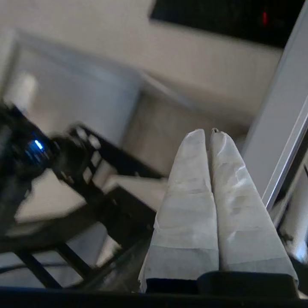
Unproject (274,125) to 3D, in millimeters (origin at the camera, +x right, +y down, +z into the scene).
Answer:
(83, -20, 184)

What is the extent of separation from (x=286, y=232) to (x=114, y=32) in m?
0.834

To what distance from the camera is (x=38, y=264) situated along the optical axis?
27.3cm

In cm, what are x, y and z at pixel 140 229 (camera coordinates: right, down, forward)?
(-1.5, 8.6, 31.7)

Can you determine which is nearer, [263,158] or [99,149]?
[263,158]

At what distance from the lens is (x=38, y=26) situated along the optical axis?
77.3 centimetres

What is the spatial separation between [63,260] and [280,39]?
44.1 cm

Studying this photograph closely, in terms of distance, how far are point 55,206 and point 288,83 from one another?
4.042ft

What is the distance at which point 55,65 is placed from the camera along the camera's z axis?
0.970 m

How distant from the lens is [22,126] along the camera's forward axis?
518mm

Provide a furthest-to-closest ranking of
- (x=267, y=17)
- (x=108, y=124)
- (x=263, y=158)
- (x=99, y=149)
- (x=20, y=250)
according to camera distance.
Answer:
(x=108, y=124), (x=99, y=149), (x=267, y=17), (x=20, y=250), (x=263, y=158)

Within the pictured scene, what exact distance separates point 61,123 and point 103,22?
1.827 feet

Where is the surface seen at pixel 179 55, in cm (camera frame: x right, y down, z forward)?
(5.1, -19.0, 53.3)

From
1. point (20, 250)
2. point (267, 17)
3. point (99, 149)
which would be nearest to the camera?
point (20, 250)

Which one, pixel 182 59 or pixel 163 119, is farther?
pixel 163 119

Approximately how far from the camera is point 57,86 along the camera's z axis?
1023mm

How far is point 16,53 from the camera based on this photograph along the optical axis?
2.838 ft

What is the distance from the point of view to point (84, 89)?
113.0 centimetres

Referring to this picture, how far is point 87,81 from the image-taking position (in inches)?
44.25

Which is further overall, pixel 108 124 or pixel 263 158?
pixel 108 124

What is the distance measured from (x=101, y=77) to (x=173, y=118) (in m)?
0.411

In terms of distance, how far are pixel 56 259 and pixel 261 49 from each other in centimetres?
42.6

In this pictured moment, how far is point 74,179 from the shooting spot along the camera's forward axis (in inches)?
26.09
